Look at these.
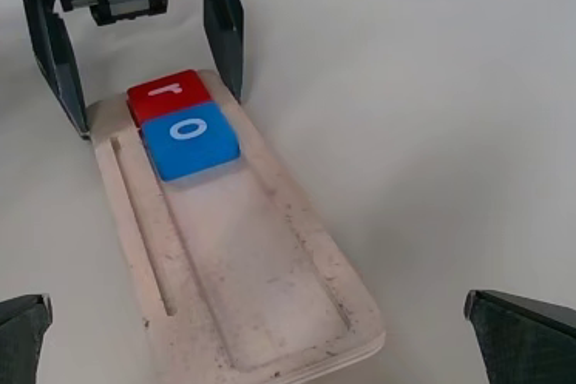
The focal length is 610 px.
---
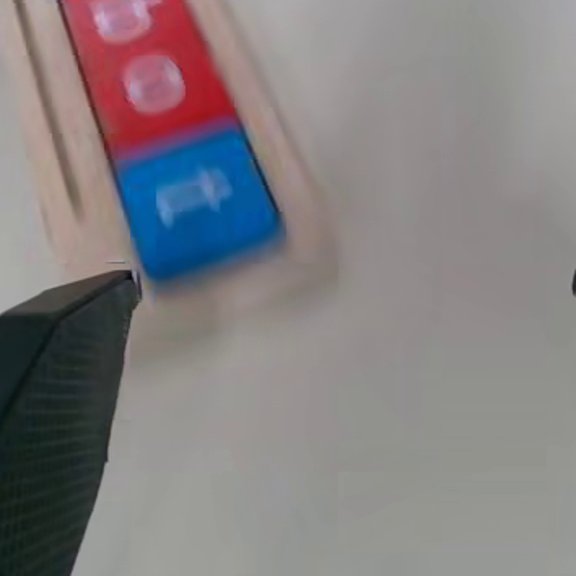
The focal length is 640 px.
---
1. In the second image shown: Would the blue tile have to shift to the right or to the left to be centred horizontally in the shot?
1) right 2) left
1)
